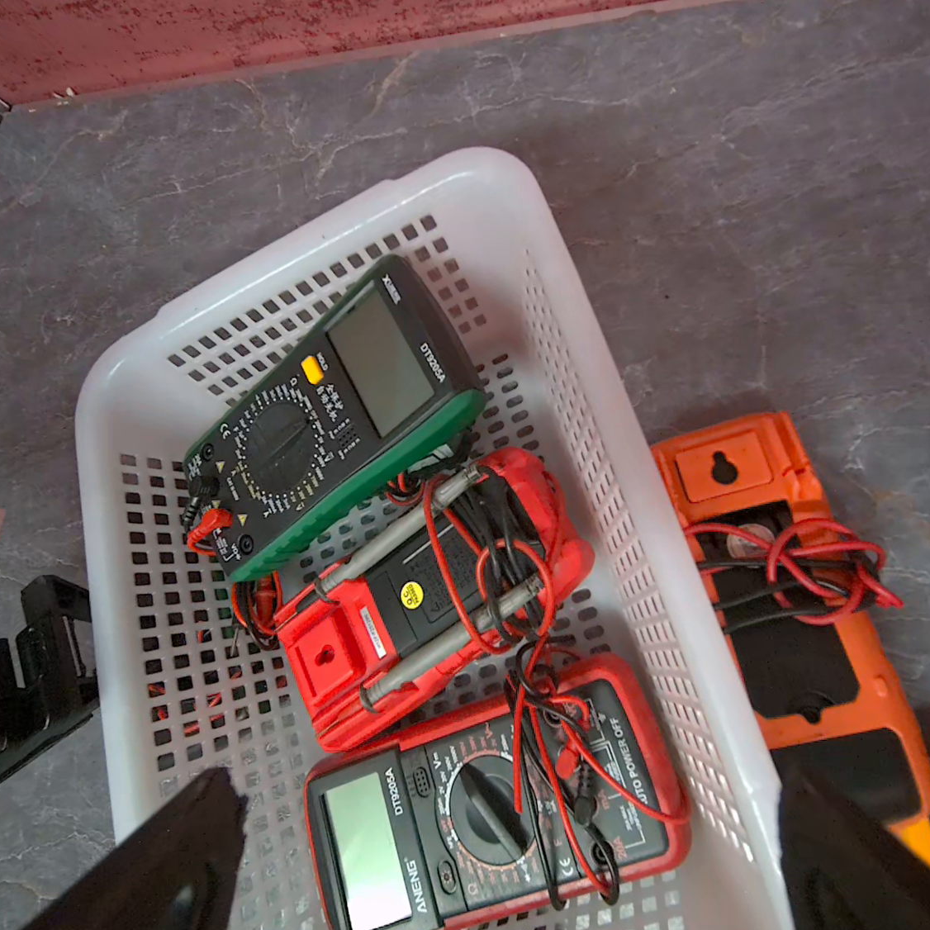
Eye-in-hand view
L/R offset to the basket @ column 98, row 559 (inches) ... 8 to the left
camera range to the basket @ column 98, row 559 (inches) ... 11
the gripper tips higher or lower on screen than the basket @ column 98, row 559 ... lower
